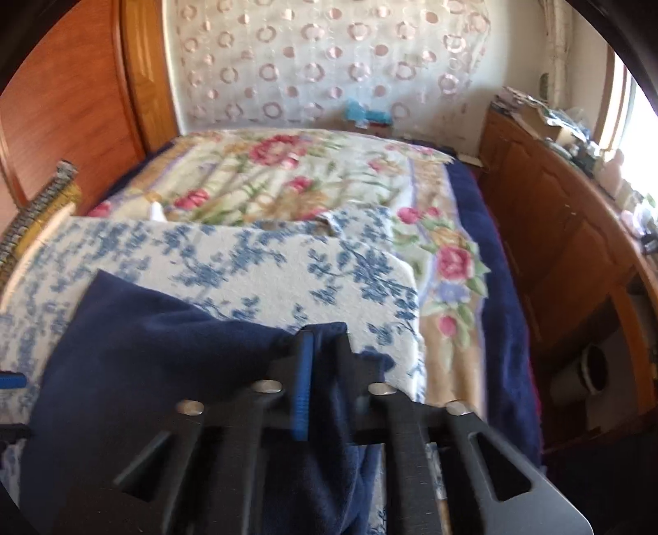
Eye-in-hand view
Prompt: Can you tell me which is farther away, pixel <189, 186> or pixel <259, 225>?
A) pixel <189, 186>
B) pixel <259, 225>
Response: A) pixel <189, 186>

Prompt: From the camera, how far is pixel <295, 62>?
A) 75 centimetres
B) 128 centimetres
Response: B) 128 centimetres

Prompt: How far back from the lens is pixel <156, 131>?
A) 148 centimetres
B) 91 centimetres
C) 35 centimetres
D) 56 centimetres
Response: A) 148 centimetres

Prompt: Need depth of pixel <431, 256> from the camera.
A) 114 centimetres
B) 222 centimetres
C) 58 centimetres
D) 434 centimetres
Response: C) 58 centimetres

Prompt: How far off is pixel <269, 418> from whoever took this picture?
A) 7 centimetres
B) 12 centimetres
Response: A) 7 centimetres

